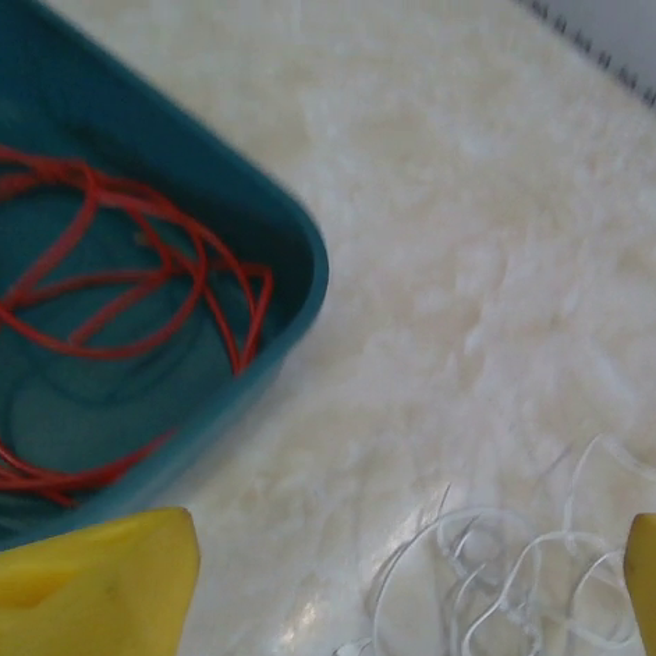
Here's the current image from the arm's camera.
Along the tool's pointing axis, how far past the tip is the teal tray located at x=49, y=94? [metres] A rough figure will do. Answer: ~0.21 m
can u tell if the teal tray is left or right of gripper Answer: Left
In the eye-in-hand camera, how far vertically is the teal tray from the gripper's approach line? [metres] A rough figure will do. Answer: 0.06 m up
